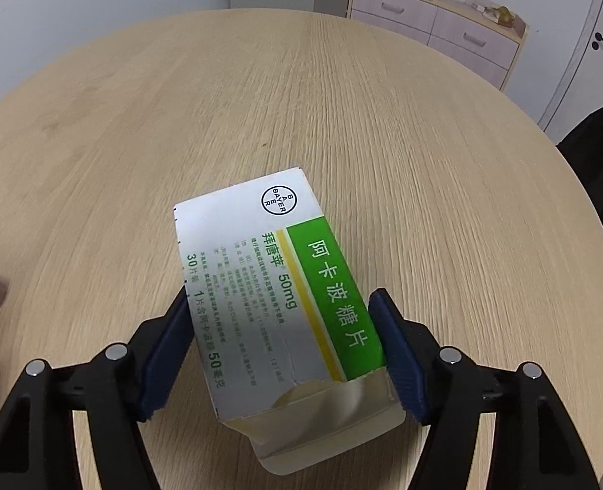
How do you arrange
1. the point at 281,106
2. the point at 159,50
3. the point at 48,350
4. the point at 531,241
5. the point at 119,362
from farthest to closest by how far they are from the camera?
the point at 159,50 → the point at 281,106 → the point at 531,241 → the point at 48,350 → the point at 119,362

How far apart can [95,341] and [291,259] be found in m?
0.112

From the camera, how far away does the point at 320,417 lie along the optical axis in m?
0.090

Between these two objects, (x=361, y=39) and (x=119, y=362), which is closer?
(x=119, y=362)

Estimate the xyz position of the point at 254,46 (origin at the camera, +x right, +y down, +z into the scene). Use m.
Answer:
(-0.056, -0.243, 0.312)

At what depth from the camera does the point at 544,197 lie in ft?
0.693

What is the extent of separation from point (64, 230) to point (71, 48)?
82.2 centimetres

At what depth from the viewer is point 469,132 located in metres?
0.247

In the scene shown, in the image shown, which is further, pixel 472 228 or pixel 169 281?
pixel 472 228

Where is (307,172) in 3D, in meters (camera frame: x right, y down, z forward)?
(0.004, -0.048, 0.196)

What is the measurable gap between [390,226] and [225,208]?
0.104m

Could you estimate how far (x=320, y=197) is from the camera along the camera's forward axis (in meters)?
0.186

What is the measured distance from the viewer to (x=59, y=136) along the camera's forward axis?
8.05 inches

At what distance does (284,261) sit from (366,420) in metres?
0.069

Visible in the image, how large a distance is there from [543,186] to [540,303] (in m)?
0.137

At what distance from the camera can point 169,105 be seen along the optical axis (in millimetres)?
231

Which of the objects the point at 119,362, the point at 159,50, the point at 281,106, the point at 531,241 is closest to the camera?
the point at 119,362

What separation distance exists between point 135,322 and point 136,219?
6.7 cm

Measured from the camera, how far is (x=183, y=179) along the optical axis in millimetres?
185

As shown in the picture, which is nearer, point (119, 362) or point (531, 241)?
point (119, 362)

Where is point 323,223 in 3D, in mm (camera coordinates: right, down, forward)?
(9, -8, 118)

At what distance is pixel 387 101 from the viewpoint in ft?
0.848

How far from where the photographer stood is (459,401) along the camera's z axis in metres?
0.059
